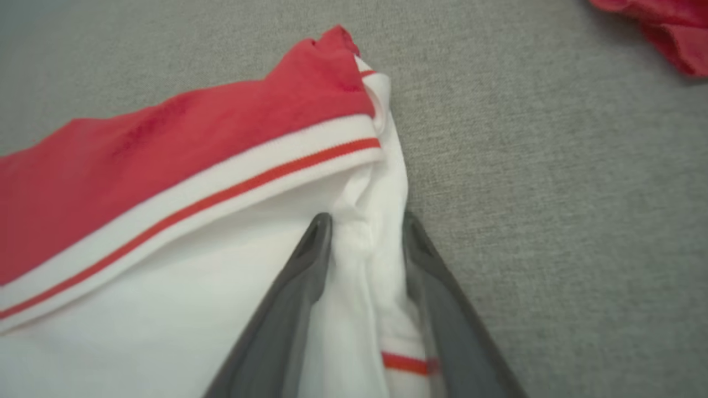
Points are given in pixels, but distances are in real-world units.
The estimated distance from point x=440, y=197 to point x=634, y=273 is 6 centimetres.
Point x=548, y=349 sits 8 centimetres from the camera.
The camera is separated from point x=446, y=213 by 9 centimetres.
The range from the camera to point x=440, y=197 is 10 centimetres.
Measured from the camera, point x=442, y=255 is 9 centimetres away.
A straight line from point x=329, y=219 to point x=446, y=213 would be 4 centimetres long.
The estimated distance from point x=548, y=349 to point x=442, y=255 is 4 centimetres.
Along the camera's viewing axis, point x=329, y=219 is 10 centimetres out.
